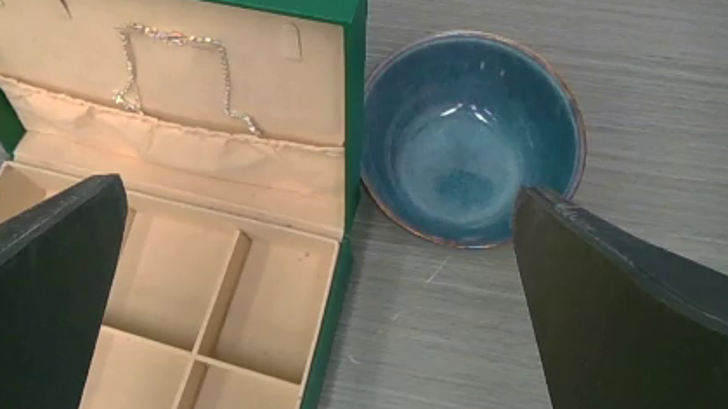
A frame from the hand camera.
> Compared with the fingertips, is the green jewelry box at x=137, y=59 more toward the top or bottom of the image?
top
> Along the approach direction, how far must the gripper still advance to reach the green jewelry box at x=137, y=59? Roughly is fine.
17cm
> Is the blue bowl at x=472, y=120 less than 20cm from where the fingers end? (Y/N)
N
